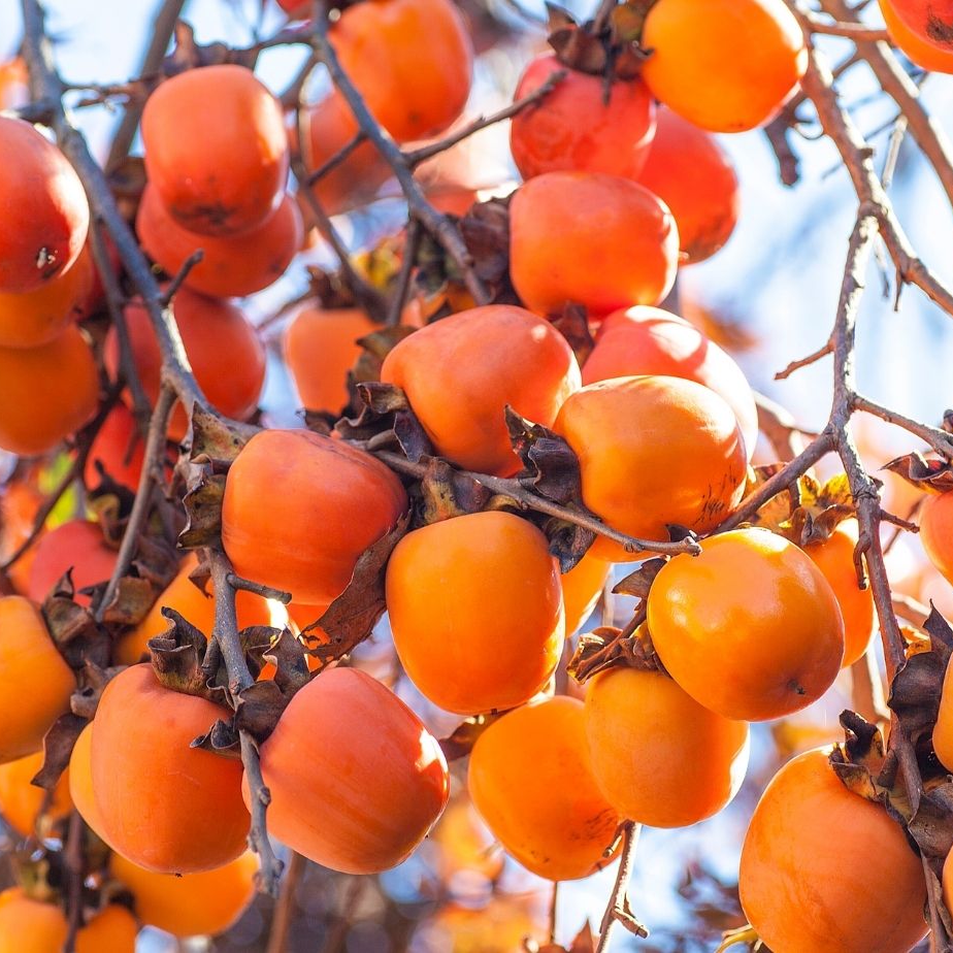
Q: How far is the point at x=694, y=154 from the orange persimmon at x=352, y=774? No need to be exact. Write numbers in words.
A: Four hundred fifty-eight millimetres.
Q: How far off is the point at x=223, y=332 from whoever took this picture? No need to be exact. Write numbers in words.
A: One thousand thirty millimetres.
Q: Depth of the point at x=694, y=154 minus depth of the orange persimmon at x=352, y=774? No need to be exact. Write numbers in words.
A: Three hundred forty-nine millimetres.
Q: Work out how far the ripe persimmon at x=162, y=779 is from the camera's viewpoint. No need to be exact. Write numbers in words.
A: Seven hundred nineteen millimetres.
